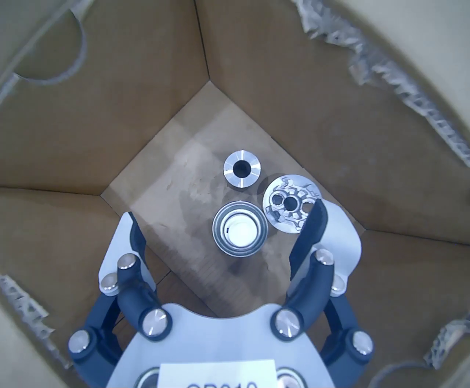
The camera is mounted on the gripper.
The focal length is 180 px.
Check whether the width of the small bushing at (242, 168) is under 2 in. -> yes
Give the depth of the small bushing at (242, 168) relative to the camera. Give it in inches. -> The depth is 7.6 in.
